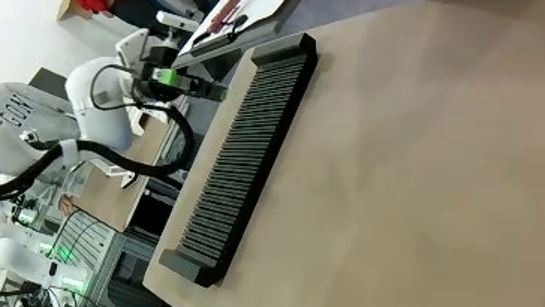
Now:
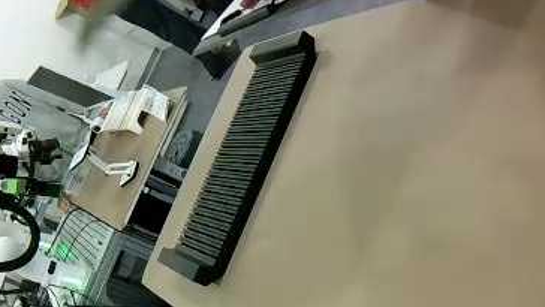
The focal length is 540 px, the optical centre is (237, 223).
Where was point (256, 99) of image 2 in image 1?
[258, 101]
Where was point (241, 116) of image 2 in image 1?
[243, 117]
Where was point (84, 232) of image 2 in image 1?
[85, 234]
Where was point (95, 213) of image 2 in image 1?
[96, 215]
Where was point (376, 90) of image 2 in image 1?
[377, 92]
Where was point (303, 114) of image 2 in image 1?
[304, 116]
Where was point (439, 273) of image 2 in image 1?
[439, 274]
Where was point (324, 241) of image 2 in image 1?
[324, 243]
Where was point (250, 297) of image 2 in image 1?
[251, 298]
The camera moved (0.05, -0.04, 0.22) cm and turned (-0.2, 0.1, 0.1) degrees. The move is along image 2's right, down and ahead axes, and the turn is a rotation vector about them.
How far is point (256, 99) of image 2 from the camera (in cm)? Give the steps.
Same point in image 1: (258, 101)
Lens distortion: small
With the camera's turn undone = (258, 101) rotated by (0.2, -0.1, -0.1) degrees = (257, 99)
Parallax in x = 257 - 256 = 1 px, too small to triangulate
Depth: about 100.5 cm
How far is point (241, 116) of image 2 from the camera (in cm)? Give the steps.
Same point in image 1: (243, 117)
Lens distortion: small
With the camera's turn undone = (243, 117) rotated by (0.2, -0.1, -0.1) degrees = (242, 115)
Parallax in x = 242 - 241 = 1 px, too small to triangulate
Depth: about 102.8 cm
